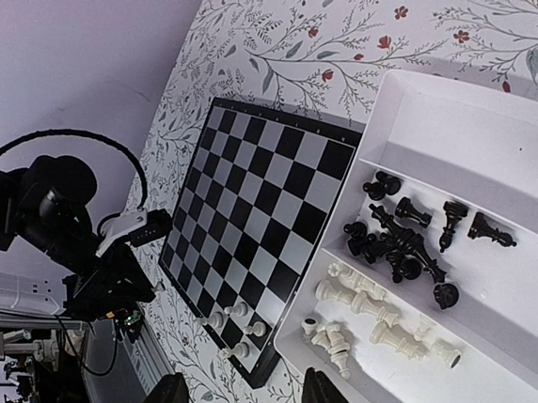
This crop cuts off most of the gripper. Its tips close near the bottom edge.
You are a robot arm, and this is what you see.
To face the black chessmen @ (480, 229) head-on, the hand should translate 163 mm right and 9 mm up.
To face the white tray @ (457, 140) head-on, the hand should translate 168 mm right and 59 mm up.
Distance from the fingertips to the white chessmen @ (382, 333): 172 mm.
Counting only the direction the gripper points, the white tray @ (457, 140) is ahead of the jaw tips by 148 mm.
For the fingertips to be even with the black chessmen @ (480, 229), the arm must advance 94 mm.
